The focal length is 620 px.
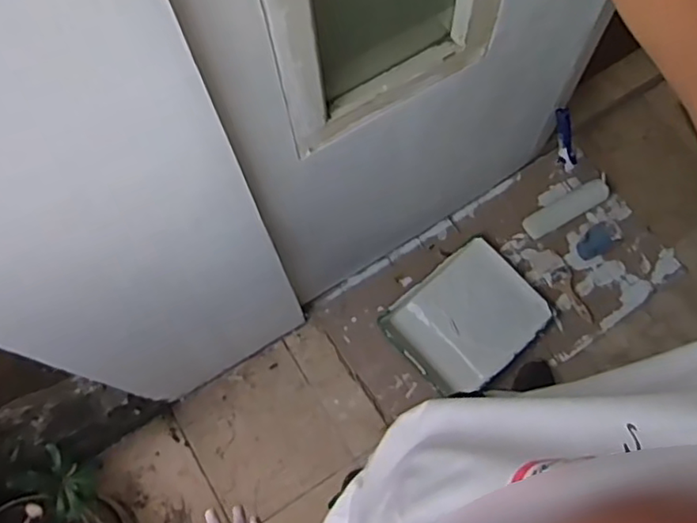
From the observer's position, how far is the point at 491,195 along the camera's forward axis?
1668mm

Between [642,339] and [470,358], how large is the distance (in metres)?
0.419

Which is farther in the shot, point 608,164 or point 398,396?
point 608,164

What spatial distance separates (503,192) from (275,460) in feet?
2.835

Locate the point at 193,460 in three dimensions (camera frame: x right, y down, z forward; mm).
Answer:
(-345, 443, 1416)

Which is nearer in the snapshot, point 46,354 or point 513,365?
point 46,354

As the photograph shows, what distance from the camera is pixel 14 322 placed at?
805 millimetres

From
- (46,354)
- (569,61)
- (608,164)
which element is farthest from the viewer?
(608,164)

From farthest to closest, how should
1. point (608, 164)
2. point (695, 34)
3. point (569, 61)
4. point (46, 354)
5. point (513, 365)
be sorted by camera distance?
point (608, 164), point (513, 365), point (569, 61), point (46, 354), point (695, 34)

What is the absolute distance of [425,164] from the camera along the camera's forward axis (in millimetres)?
1442

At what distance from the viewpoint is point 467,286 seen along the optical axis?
147.7 centimetres

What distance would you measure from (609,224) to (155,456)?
1.209m

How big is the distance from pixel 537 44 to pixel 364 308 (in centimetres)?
70.8

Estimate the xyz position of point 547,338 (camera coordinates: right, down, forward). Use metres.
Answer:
(0.470, 0.181, 1.450)

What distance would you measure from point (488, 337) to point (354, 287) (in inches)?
13.48

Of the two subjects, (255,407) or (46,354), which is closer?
(46,354)

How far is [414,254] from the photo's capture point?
1546mm

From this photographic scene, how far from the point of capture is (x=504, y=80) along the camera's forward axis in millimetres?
1336

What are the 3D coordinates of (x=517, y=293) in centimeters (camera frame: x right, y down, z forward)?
(40.0, 7.6, 145.6)

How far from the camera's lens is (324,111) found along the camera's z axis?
0.846 m

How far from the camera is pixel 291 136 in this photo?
84.8cm

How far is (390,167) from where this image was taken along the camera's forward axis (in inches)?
55.99

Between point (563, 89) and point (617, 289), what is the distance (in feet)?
1.665
